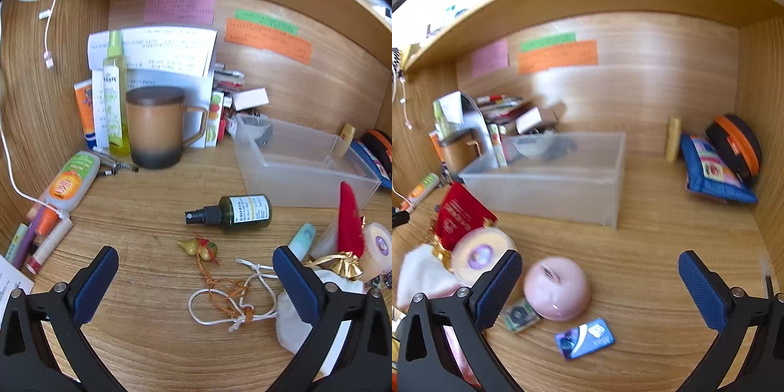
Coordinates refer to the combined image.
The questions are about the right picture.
| closer to camera (the blue card at (586, 337) vs pixel (531, 206)) | The blue card at (586, 337). |
| camera-to-pink dome at (557, 290) distance | 142 millimeters. |
| depth reading for the red packet at (461, 217) | 170 millimeters. |
| straight-line distance the blue pouch at (711, 178) to the pink dome at (557, 290) | 250 millimeters. |
| lens-to-blue pouch at (711, 178) distance | 232 millimeters. |
| sensor-to-round tub at (482, 256) distance | 145 millimeters. |
